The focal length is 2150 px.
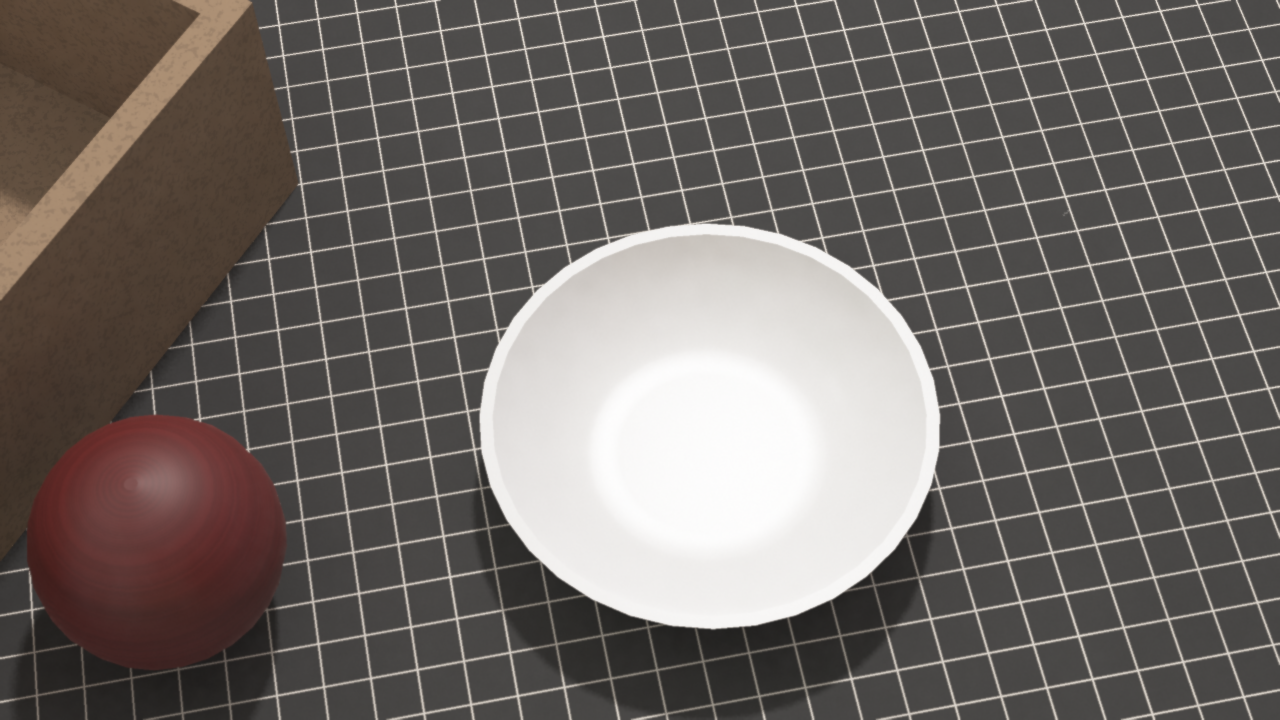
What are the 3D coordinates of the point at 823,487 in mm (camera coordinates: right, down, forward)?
(45, 31, 523)

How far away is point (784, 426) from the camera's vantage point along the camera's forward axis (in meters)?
0.532

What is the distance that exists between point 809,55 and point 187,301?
0.183 m

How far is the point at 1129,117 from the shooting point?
583 millimetres

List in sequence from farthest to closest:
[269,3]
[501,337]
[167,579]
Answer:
[269,3] > [501,337] > [167,579]

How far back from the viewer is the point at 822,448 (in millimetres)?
529

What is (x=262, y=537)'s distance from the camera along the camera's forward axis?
47.8cm

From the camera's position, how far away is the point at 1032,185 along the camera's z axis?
572mm

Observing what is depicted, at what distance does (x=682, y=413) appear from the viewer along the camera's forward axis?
53.4 cm

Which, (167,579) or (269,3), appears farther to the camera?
(269,3)

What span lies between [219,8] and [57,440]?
111mm

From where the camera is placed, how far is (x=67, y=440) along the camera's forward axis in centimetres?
52.3

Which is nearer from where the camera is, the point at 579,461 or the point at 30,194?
the point at 579,461

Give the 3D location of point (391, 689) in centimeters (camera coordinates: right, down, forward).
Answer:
(-5.8, 7.7, 50.3)

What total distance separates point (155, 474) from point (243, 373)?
8.2 cm

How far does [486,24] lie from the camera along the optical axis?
23.68 inches

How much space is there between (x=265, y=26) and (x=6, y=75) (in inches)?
2.82
